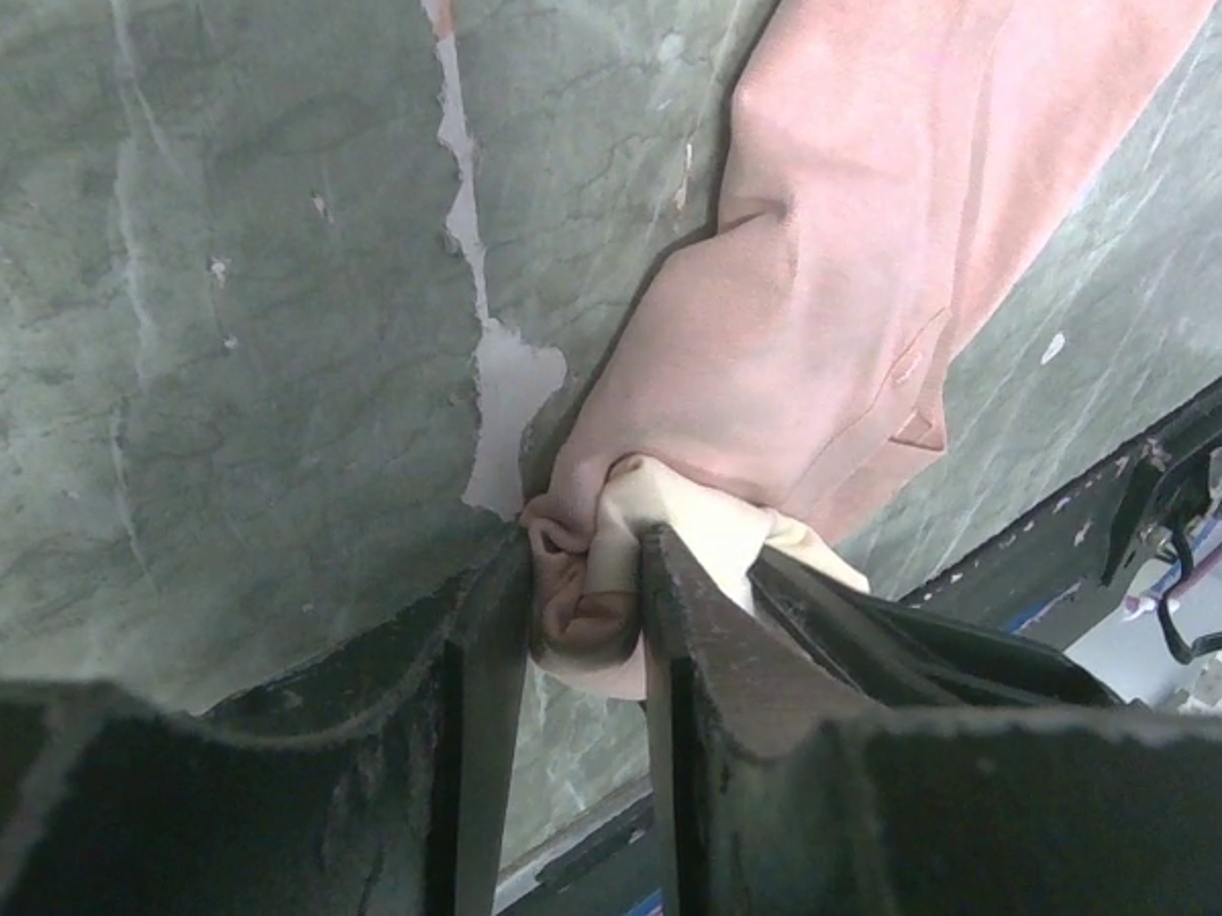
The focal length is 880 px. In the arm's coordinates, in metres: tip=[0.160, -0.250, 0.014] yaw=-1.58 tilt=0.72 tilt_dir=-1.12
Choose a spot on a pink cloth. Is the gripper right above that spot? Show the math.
Pink cloth: pixel (963, 60)
Spot straight below the gripper: (579, 535)
Offset right in the picture ≈ 0.078 m
Offset up in the picture ≈ 0.068 m
Picture right, in the arm's axes = (cos(yaw), sin(yaw)) = (cos(-1.58), sin(-1.58)) = (-0.009, -1.000)
Picture up, in the arm's axes = (-sin(yaw), cos(yaw)) = (1.000, -0.009)
Move = offset right × picture right + offset up × picture up = 0.078 × (-0.009, -1.000) + 0.068 × (1.000, -0.009) = (0.067, -0.079) m
Goal = tip + move = (0.160, -0.250) + (0.067, -0.079) = (0.227, -0.329) m
Length of the move = √(0.067² + (-0.079)²) = 0.104 m
Lined up (within 0.02 m)? 0.104 ≥ 0.02, so no
